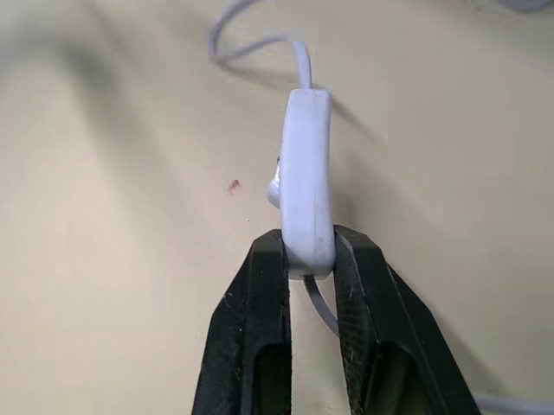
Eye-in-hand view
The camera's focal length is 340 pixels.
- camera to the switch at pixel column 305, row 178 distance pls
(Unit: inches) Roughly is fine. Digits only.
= 4
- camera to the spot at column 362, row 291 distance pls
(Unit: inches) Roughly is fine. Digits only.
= 3
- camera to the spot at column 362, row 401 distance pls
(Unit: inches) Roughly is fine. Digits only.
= 3
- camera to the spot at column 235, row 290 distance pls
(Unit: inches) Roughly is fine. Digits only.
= 3
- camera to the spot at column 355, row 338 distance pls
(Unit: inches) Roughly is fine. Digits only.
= 3
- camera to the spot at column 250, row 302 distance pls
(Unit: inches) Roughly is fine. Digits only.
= 3
